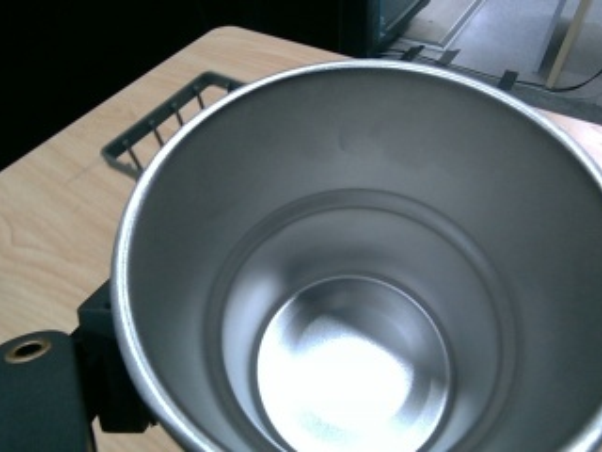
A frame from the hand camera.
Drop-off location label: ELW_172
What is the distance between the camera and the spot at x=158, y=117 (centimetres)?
24.9 centimeters
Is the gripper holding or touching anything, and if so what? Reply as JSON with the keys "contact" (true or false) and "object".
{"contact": true, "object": "metal cup"}
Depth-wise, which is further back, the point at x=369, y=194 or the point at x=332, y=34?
the point at x=332, y=34
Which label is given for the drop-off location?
The drop-off location label is ELW_172.
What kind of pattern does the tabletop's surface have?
Wood grain
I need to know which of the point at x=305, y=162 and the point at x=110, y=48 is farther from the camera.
the point at x=110, y=48
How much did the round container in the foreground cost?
Can't tell from the photo.
